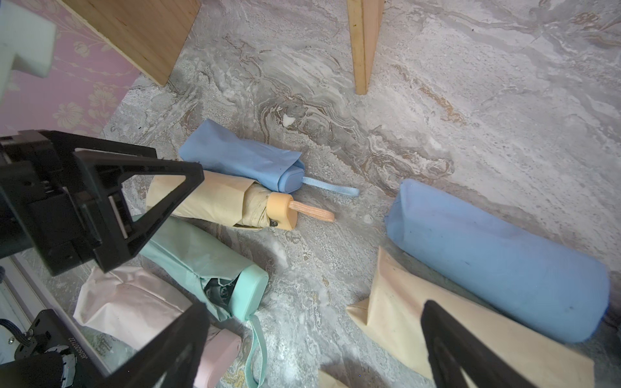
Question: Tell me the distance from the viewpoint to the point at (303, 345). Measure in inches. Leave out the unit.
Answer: 9.2

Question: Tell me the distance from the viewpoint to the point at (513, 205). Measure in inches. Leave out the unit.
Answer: 8.7

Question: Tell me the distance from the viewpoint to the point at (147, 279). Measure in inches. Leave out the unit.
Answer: 11.1

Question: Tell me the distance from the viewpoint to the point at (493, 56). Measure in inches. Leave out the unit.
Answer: 10.6

